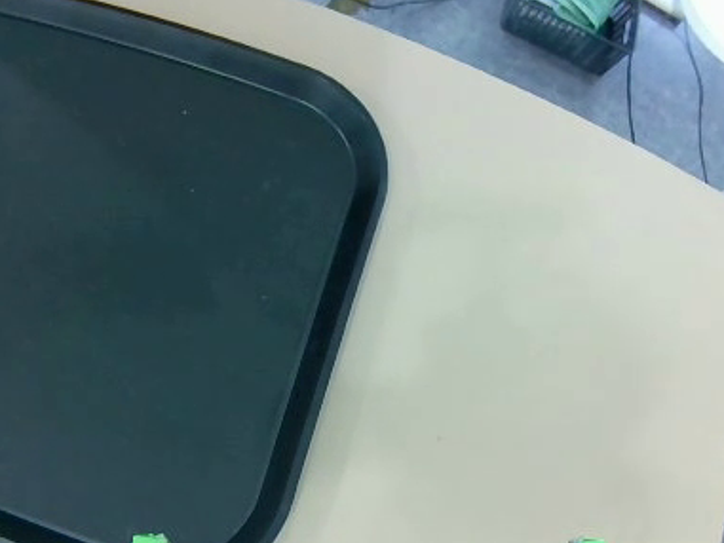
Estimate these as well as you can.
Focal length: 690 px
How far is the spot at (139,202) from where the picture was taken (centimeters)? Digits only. 31.9
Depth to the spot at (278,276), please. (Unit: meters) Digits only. 0.324
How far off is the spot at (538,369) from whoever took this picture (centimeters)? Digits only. 34.5
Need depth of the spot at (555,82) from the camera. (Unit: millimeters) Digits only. 1500
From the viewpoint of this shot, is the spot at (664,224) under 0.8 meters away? Yep
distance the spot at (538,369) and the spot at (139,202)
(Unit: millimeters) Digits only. 218
